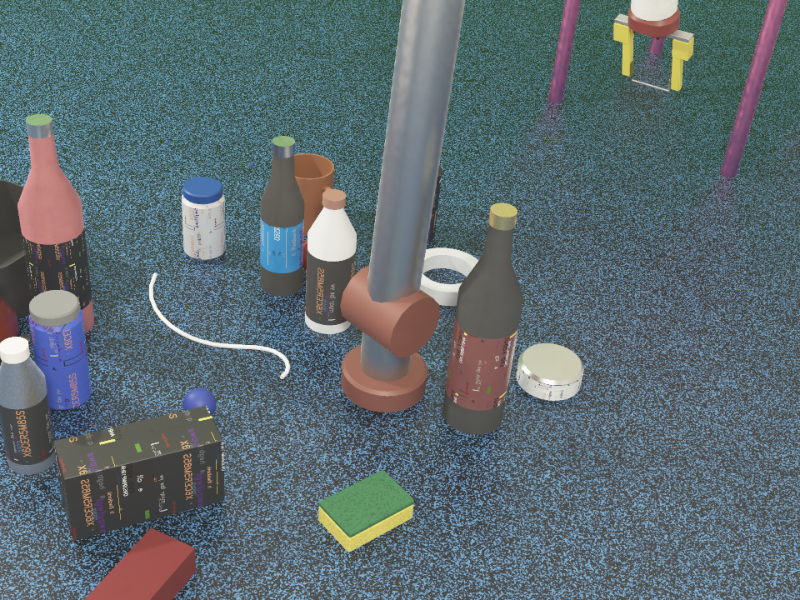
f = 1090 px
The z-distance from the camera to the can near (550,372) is 1.40 metres.
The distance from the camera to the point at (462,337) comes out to 1.28 metres.
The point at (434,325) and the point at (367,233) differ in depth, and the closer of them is the point at (434,325).
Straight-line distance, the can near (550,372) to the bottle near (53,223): 0.65 metres.
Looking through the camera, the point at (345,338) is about 1.48 metres away.
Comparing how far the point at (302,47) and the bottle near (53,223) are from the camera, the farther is the point at (302,47).
